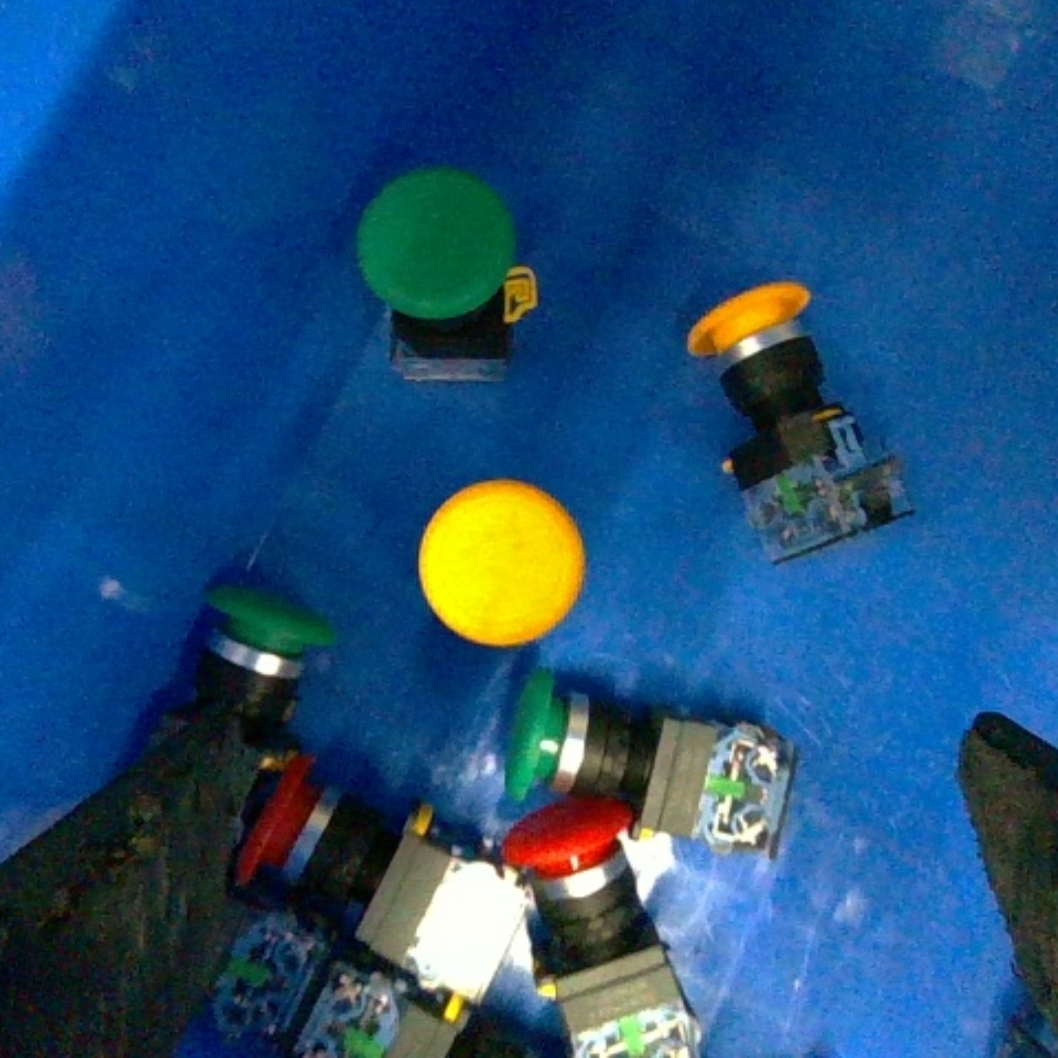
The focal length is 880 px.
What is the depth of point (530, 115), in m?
0.294
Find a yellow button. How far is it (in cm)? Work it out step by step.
Position in the image: (501, 560)
Edges: (417, 563), (585, 563)
Apparent span = 585 - 417 = 168 px
Physical span ≈ 3.8 cm
Distance = focal length × physical span / apparent span = 880 × 3.8 / 168 = 19.9 cm
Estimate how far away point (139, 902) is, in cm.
7.5
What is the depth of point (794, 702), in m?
0.266
